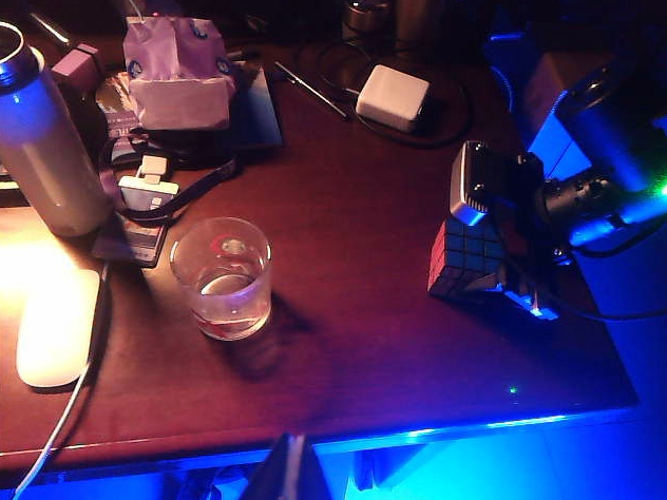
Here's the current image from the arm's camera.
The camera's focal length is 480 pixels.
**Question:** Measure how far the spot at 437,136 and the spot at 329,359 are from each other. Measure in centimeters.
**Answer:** The spot at 437,136 and the spot at 329,359 are 33.5 cm apart.

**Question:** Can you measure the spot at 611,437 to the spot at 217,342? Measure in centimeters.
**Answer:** The estimated distance from the spot at 217,342 to the spot at 611,437 is 115.4 cm.

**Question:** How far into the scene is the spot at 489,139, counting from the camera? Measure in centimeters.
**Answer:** The spot at 489,139 is at a depth of 62.6 cm.

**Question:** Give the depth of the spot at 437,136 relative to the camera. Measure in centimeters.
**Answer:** The picture puts the spot at 437,136 at a depth of 62.1 cm.

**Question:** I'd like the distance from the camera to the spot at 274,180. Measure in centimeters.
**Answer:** The camera sees the spot at 274,180 at a depth of 56.1 cm.

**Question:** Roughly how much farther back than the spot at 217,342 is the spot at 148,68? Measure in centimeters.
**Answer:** The spot at 148,68 sits deeper in the scene than the spot at 217,342, by 7.1 cm.

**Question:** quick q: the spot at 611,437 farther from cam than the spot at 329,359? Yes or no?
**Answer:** yes

